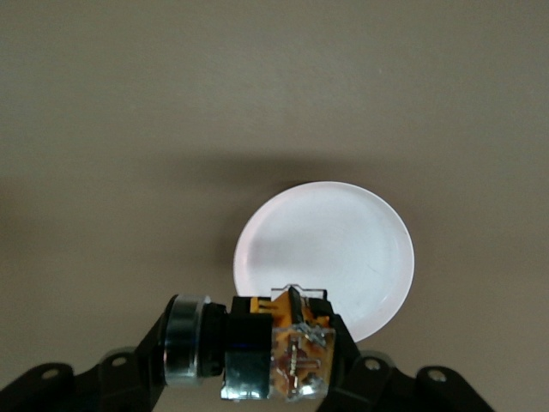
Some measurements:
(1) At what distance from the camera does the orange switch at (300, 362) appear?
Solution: Its depth is about 11.9 centimetres.
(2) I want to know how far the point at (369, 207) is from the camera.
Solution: That's 34.0 centimetres.
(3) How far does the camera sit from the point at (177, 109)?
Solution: Close to 32.6 centimetres.
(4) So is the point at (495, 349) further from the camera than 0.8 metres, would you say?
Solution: No.
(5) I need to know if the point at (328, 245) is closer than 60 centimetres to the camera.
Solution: Yes.
